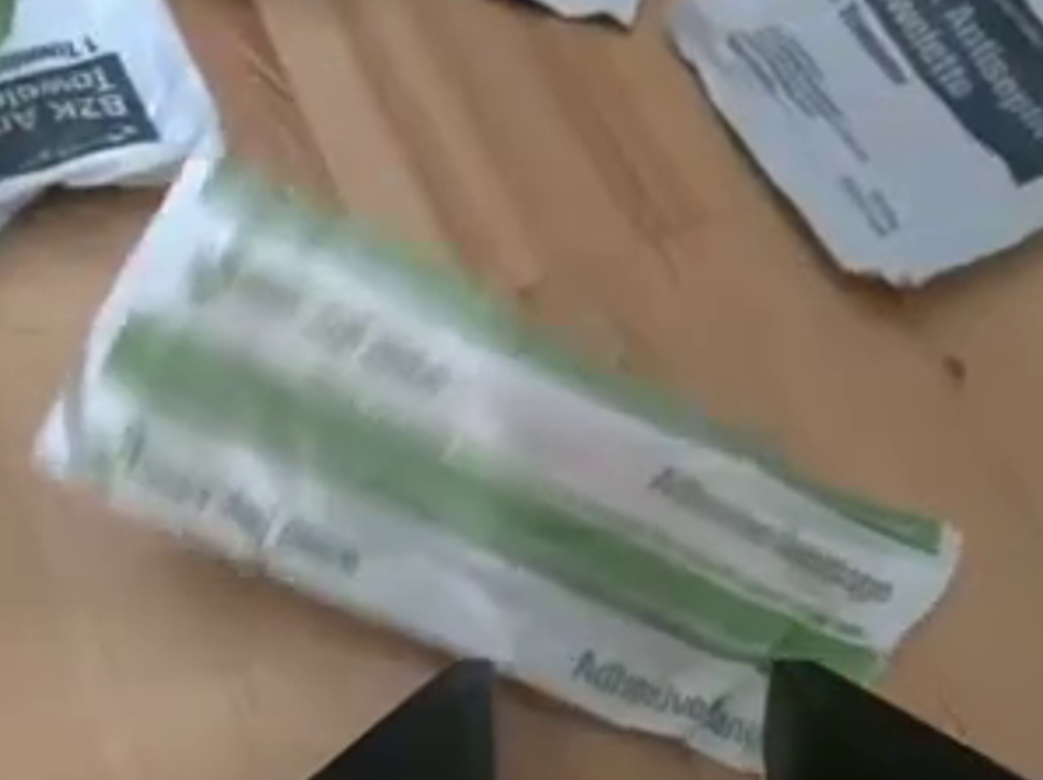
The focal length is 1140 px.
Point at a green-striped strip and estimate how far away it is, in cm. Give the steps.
Position in the image: (211, 390)
Endpoints: (117, 346), (874, 676)
Size in pixels = sqrt((874 - 117)**2 + (676 - 346)**2) = 826 px
True size ~ 8.2 cm
Distance from the camera = focal length * true size / size in pixels = 1140 * 8.2 / 826 = 11.3 cm
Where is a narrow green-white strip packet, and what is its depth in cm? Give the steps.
Position in the image: (320, 407)
Endpoints: (109, 304), (874, 675)
Size in pixels = sqrt((874 - 109)**2 + (675 - 304)**2) = 850 px
True size ~ 8.4 cm
Distance from the camera = focal length * true size / size in pixels = 1140 * 8.4 / 850 = 11.3 cm
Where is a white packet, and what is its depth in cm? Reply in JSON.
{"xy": [918, 64], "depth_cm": 14.2}
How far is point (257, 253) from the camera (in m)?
0.11
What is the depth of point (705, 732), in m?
0.11
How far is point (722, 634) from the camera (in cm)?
11.3
